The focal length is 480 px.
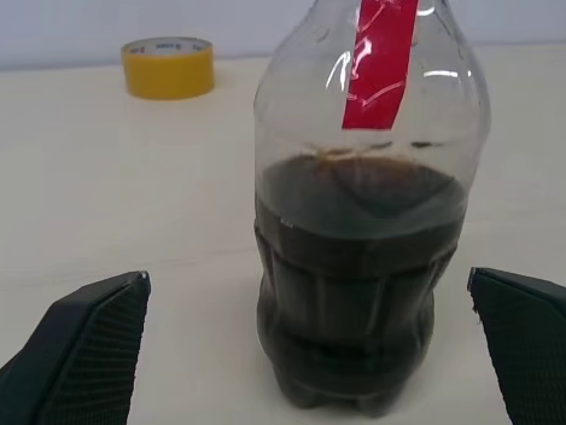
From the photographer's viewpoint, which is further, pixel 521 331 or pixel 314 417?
pixel 314 417

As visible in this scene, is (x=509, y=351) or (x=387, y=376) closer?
(x=509, y=351)

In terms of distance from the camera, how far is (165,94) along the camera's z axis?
17.17 inches

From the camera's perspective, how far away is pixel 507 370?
8.8cm

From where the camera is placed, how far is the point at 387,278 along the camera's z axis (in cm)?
12.3

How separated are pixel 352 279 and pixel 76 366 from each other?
7.5 cm

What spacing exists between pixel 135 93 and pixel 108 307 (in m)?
0.399

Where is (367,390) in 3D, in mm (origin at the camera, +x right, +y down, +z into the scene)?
(26, 55, 146)

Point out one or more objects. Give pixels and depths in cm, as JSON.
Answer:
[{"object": "drink", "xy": [359, 261], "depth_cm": 12.0}]

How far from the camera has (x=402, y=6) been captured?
0.097m

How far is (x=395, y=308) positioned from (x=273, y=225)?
0.041 m

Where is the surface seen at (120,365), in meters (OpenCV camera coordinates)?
(-0.029, 0.027, 0.082)

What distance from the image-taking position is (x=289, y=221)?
0.407ft

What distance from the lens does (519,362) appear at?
0.084 metres

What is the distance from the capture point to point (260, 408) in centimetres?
16.4

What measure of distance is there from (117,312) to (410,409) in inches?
4.76

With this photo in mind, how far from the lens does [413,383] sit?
17.3cm

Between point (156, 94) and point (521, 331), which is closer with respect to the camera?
point (521, 331)
